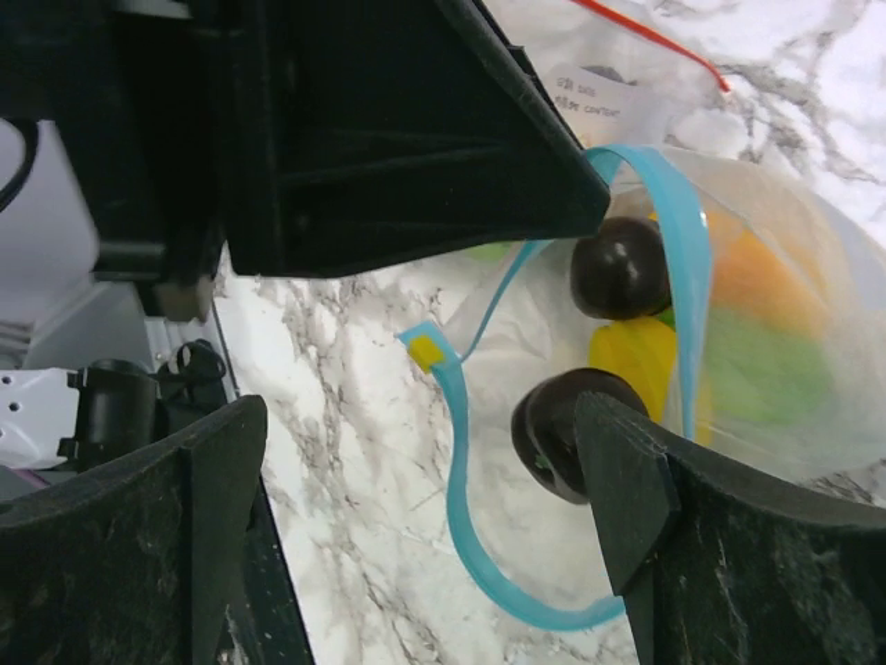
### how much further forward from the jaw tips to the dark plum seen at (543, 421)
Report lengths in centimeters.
5.1 centimeters

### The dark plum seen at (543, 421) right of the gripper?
Yes

